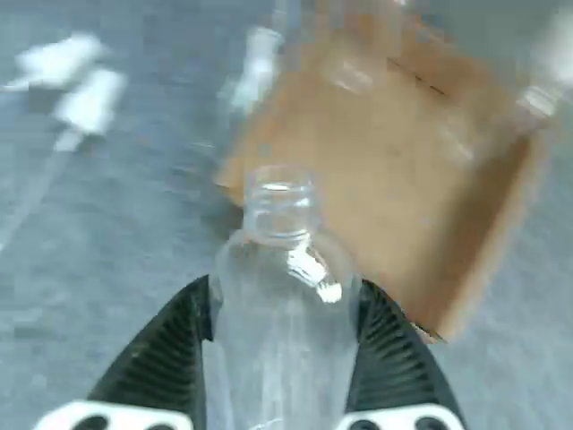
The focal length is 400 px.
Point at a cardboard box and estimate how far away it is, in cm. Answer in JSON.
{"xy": [424, 223], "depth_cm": 27.3}
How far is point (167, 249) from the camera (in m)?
0.252
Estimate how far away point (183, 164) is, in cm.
26.0
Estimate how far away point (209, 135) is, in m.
0.263
